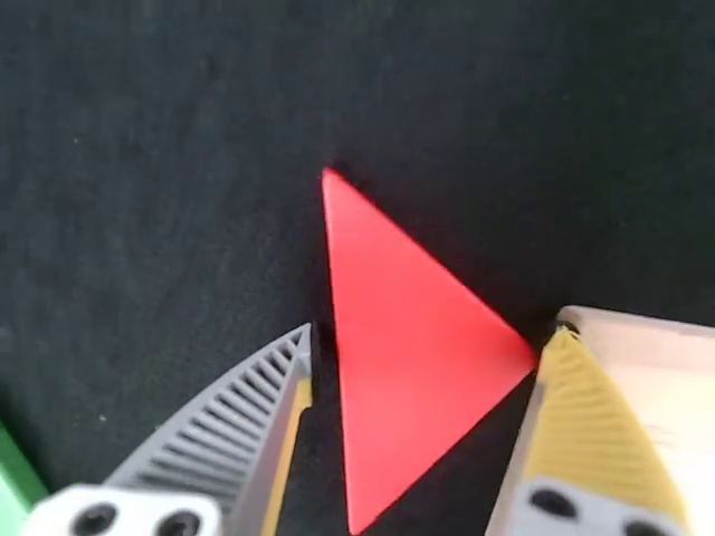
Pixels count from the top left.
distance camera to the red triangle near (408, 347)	11.9 centimetres
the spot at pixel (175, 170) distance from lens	10.6 centimetres
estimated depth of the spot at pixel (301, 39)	10.0 centimetres
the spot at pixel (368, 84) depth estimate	10.2 centimetres
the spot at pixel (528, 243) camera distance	11.8 centimetres
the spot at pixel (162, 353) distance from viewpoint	11.8 centimetres
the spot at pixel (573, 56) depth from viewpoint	10.5 centimetres
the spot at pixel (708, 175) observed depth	11.2 centimetres
